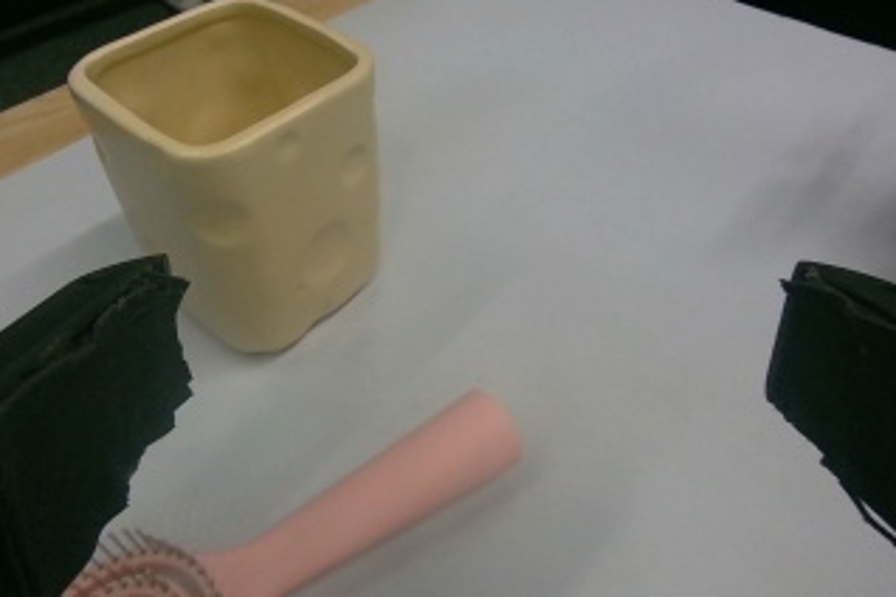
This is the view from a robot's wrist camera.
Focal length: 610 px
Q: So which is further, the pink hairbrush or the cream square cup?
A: cream square cup
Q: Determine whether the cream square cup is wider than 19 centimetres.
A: Nope.
